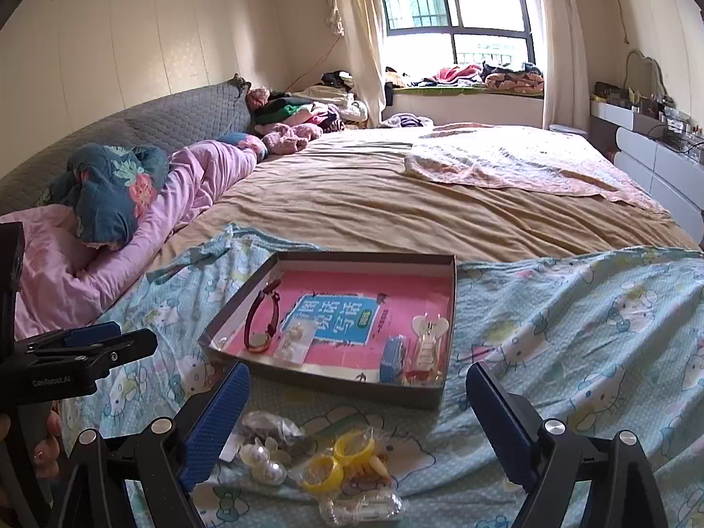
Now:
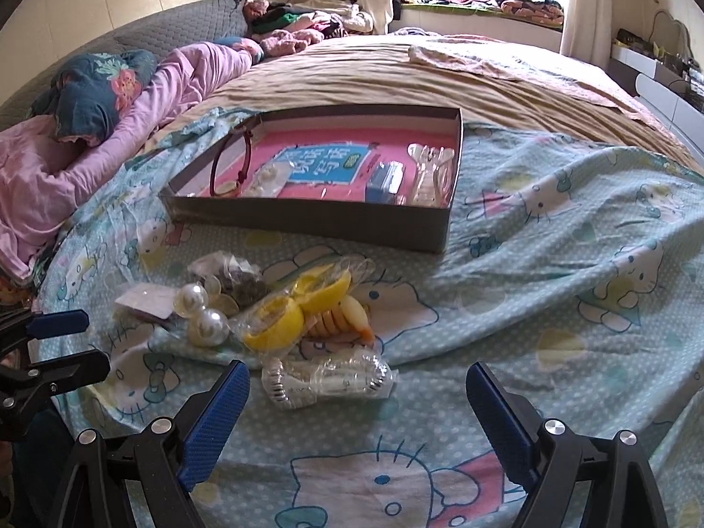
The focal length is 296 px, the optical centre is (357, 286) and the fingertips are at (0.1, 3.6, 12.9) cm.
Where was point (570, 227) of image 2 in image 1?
[541, 372]
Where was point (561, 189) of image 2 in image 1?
[537, 331]
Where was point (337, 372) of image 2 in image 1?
[369, 506]
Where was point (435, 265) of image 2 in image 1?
[433, 420]
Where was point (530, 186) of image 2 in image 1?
[510, 338]
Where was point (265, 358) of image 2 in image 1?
[321, 497]
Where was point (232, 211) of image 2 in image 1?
[270, 371]
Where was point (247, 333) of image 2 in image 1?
[304, 481]
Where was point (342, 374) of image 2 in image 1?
[373, 507]
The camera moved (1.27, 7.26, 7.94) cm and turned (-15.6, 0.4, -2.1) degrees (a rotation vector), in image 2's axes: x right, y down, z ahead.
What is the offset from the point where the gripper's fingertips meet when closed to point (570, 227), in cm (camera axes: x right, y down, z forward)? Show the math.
In image 1: (541, 372)
Lens distortion: too large to triangulate
Depth by eye ≈ 19.3 cm
Right of the camera ≈ 17.4 cm
Down from the camera ≈ -4.8 cm
Offset = (right, down, depth) - fingertips = (17.4, -4.8, 19.3) - (0.1, 3.6, 12.9) = (17.3, -8.4, 6.4) cm
Between the fingers? no
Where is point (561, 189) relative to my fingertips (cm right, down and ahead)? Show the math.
In image 1: (537, 331)
Lens distortion: too large to triangulate
Depth by eye ≈ 22.2 cm
Right of the camera ≈ 19.4 cm
Down from the camera ≈ -9.3 cm
Offset = (right, down, depth) - fingertips = (19.4, -9.3, 22.2) - (0.1, 3.6, 12.9) = (19.3, -12.9, 9.3) cm
Between the fingers? no
